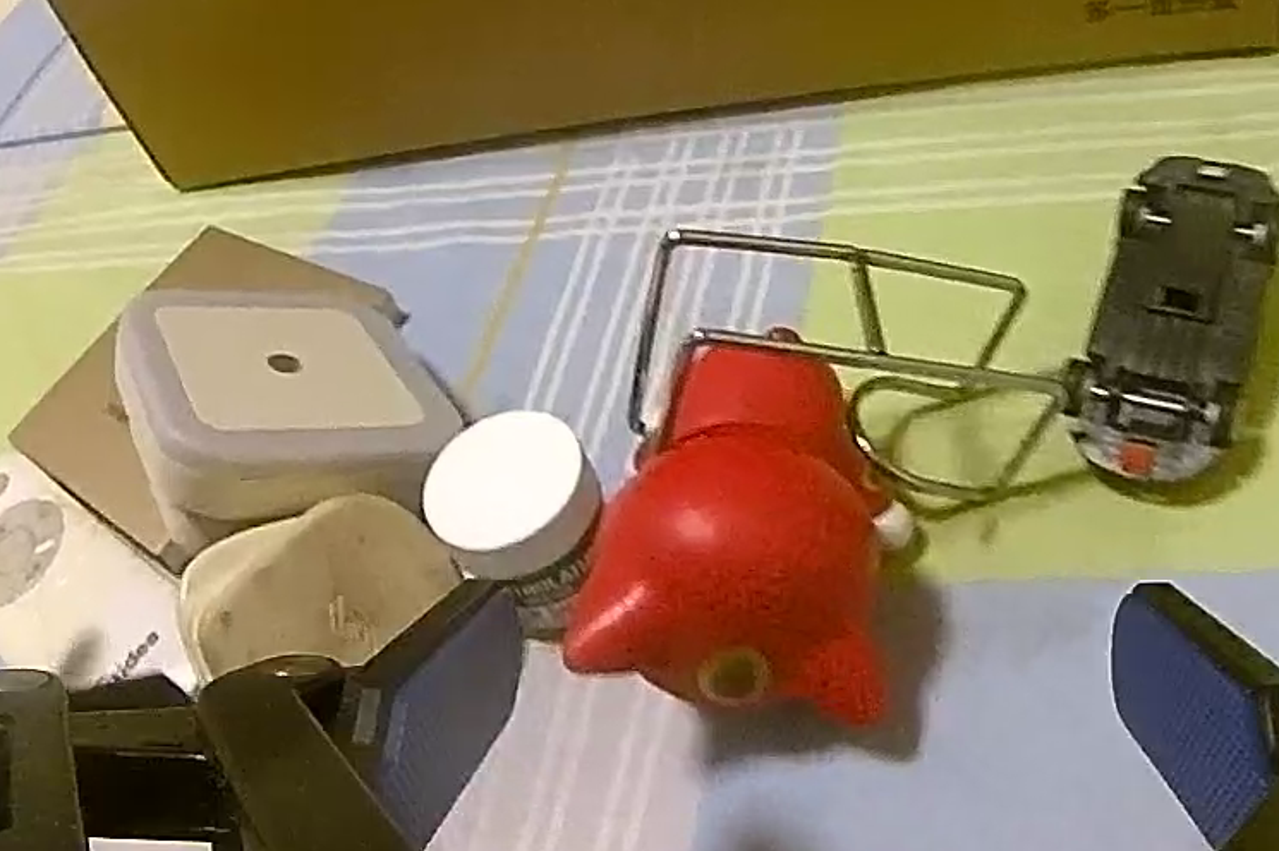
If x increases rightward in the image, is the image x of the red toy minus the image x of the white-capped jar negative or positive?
Positive

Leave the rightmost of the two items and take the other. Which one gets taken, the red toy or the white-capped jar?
The white-capped jar

